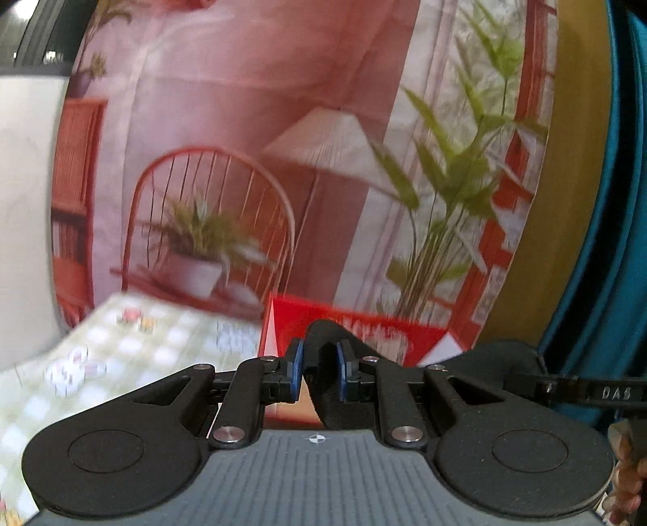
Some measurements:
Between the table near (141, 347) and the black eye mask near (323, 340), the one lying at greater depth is the table.
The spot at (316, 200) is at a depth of 23.9 inches.
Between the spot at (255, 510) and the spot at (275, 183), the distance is 23.9 inches.
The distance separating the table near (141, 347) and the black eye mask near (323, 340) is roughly 15.7 inches.
